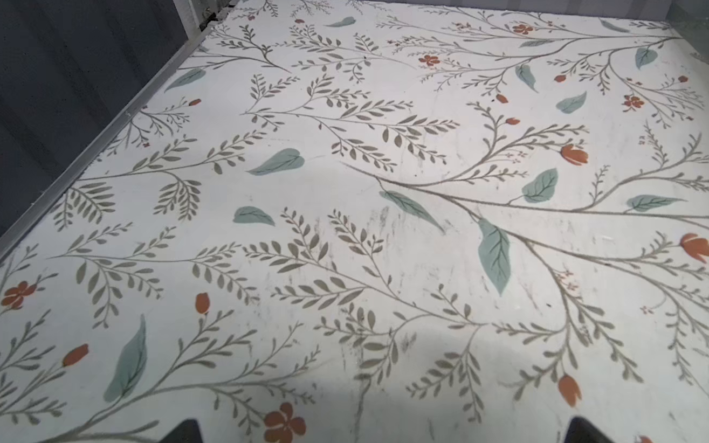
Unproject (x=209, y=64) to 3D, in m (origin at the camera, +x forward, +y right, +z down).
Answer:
(0.290, -0.109, -0.112)

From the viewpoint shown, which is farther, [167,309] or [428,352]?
[167,309]

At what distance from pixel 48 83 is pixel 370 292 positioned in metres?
0.283

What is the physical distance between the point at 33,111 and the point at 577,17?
43.1cm

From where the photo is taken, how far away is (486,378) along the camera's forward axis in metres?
0.136

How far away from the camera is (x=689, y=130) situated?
0.212 metres

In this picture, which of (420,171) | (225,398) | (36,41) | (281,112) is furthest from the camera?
(36,41)

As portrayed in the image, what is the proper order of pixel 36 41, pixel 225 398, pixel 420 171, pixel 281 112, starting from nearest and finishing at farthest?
pixel 225 398
pixel 420 171
pixel 281 112
pixel 36 41

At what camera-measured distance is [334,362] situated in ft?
0.477

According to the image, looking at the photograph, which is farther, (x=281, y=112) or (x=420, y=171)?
(x=281, y=112)

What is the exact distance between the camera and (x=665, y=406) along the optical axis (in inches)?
4.90

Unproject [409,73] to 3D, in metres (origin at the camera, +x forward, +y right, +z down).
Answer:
(0.270, 0.042, -0.103)

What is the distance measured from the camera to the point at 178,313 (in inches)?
6.46

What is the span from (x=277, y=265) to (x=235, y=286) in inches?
0.79

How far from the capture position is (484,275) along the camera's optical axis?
16.3 cm

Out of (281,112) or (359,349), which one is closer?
(359,349)

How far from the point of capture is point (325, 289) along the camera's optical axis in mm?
166

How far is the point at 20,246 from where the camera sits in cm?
19.4

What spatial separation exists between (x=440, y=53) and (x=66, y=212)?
0.262 metres

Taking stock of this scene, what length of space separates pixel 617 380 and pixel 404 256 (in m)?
0.098

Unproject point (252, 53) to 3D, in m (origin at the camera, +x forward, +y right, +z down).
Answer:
(0.298, -0.079, -0.123)

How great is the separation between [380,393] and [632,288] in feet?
0.396

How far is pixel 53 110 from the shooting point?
0.945 feet
